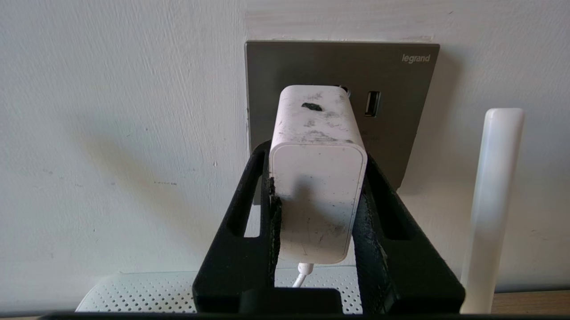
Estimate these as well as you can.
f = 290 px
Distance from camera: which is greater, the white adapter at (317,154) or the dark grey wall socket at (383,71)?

The dark grey wall socket

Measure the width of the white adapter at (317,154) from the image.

Approximately 3.0 cm

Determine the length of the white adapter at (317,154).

Approximately 7.2 cm

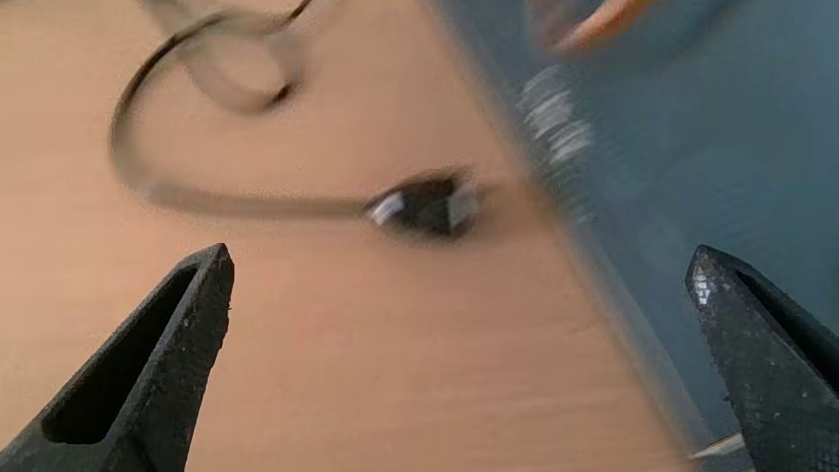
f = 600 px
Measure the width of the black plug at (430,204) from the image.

Approximately 2.7 cm

